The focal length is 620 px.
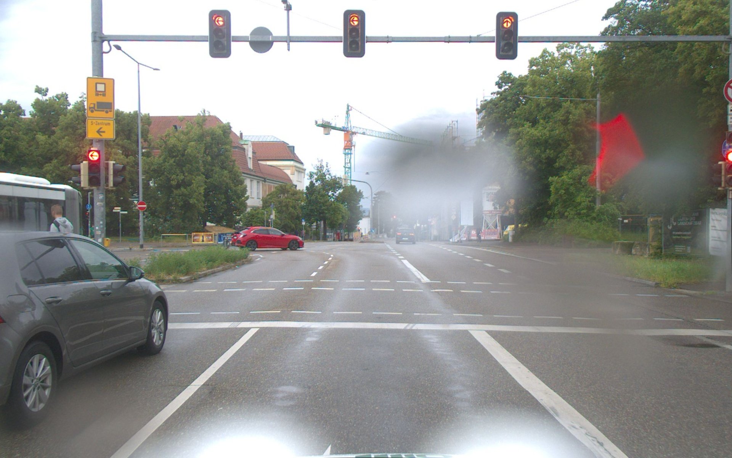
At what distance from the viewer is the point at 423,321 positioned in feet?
31.9

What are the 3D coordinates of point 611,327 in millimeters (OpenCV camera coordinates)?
(3719, 1506, 9561)

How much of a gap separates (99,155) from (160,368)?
55566 mm

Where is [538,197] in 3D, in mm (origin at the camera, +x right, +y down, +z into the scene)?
(12654, -2044, 46823)

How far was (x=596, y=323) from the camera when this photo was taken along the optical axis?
9790 mm

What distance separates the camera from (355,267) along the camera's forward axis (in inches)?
866

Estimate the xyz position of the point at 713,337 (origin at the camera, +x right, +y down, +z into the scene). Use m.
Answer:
(4.88, 1.52, 8.78)

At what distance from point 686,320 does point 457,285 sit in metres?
6.17

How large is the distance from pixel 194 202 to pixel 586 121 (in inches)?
1349

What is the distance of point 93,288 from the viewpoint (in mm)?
5716

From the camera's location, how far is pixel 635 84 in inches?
950

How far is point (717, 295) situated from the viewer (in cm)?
1410

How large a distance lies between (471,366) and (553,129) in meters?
41.5

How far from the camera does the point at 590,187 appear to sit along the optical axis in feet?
134

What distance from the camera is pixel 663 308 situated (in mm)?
11989

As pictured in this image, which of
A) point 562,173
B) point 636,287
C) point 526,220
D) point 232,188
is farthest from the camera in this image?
point 232,188

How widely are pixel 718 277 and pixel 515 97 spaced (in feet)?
117

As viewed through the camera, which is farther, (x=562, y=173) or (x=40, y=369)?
(x=562, y=173)

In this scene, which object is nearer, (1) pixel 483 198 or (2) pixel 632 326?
(2) pixel 632 326

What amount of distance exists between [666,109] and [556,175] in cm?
2123

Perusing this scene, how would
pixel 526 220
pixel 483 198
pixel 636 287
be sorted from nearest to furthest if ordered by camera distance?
pixel 636 287 → pixel 526 220 → pixel 483 198

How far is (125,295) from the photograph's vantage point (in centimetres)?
627

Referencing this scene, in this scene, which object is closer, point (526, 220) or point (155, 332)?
point (155, 332)
